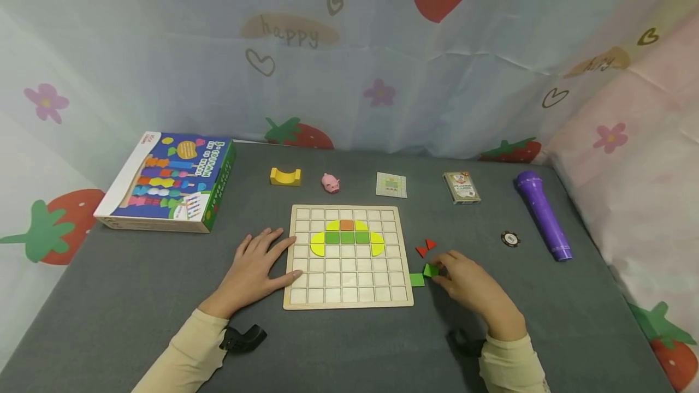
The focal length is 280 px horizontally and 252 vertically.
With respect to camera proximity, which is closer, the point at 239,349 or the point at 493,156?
the point at 239,349

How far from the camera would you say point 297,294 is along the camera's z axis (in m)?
0.476

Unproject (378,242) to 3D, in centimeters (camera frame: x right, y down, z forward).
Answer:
(4.9, 9.9, 54.9)

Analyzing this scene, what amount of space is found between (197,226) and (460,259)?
1.484 feet

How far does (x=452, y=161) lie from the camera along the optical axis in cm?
74.0

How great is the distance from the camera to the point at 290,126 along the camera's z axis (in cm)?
64.2

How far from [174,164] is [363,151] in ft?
1.375

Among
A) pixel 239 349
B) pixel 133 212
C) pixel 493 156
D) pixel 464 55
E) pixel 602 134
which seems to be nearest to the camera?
pixel 239 349

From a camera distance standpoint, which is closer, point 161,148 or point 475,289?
point 475,289

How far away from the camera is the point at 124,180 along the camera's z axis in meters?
0.507

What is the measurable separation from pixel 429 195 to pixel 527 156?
330 mm

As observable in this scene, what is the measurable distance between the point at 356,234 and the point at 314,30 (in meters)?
0.396

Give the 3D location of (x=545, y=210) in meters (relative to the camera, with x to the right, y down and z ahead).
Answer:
(0.420, 0.034, 0.613)

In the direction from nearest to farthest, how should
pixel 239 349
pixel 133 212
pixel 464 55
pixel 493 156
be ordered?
pixel 239 349, pixel 133 212, pixel 464 55, pixel 493 156

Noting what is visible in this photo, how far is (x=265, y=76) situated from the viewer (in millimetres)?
528

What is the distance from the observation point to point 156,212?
18.83 inches

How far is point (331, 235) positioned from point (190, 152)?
13.26 inches

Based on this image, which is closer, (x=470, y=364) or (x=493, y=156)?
(x=470, y=364)

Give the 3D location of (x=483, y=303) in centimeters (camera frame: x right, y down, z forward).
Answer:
(18.6, 17.0, 40.2)

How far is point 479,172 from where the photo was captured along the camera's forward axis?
71.2 cm

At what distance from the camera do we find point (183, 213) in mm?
485

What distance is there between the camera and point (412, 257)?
542mm

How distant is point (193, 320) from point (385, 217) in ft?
1.247
